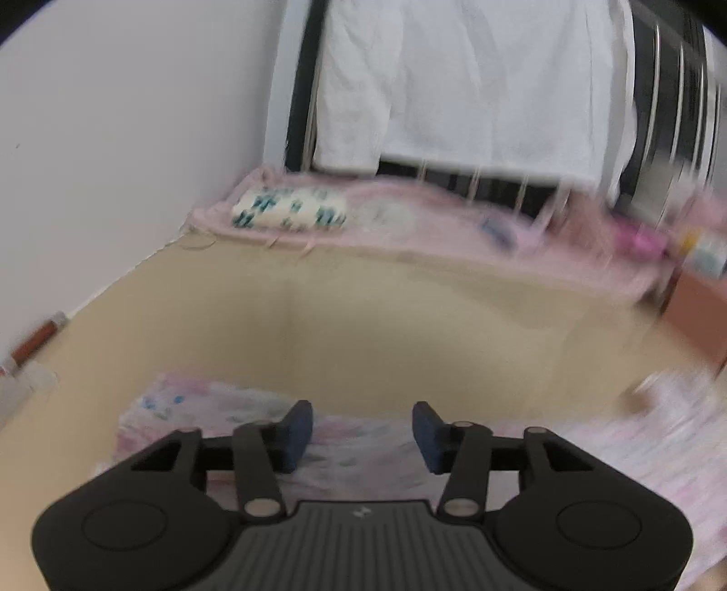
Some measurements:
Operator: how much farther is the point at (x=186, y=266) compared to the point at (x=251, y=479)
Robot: About 29.0 centimetres.
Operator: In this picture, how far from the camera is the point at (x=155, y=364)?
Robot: I'd say 21.7 centimetres.
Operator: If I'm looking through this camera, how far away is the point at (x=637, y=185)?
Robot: 66.0 centimetres, roughly.
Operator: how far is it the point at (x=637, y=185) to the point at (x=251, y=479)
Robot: About 108.6 centimetres.
